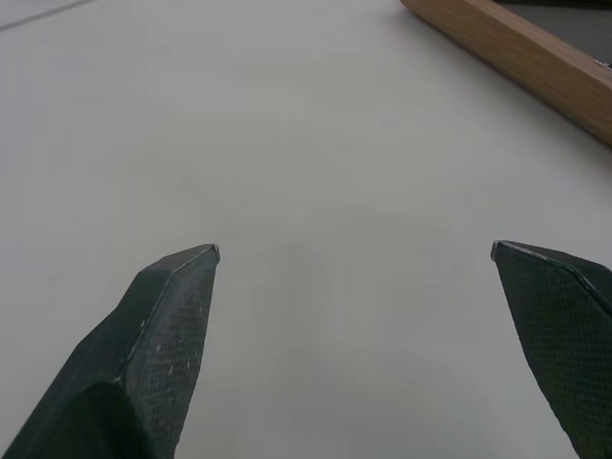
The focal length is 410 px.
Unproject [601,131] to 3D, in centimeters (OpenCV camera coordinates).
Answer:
(12.9, -4.3, 17.4)

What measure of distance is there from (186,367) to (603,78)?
0.639 ft

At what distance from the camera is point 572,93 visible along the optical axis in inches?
7.01

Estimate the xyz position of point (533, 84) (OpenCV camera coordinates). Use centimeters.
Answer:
(11.1, -7.1, 19.4)

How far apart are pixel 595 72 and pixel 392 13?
11.4 cm

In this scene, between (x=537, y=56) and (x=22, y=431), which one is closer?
(x=22, y=431)

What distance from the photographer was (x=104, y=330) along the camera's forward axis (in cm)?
6.2

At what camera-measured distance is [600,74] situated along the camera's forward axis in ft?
0.554

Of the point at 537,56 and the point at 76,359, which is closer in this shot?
the point at 76,359

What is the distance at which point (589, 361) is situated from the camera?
0.066 m

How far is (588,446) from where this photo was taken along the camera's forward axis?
0.066 meters

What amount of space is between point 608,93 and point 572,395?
15.0cm

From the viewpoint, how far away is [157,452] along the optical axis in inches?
2.45

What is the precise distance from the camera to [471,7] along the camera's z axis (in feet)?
0.671

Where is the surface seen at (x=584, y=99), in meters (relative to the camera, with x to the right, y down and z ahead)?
(0.123, -0.057, 0.174)

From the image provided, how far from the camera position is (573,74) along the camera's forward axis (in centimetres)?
17.4

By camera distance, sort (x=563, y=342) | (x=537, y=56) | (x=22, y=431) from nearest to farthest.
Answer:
1. (x=22, y=431)
2. (x=563, y=342)
3. (x=537, y=56)

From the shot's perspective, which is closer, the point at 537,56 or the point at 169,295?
the point at 169,295

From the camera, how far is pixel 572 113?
182 mm

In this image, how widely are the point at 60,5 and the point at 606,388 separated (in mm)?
347

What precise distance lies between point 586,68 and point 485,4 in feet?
0.210

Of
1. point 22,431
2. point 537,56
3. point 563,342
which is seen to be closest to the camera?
point 22,431

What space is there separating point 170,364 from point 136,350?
1.1 cm
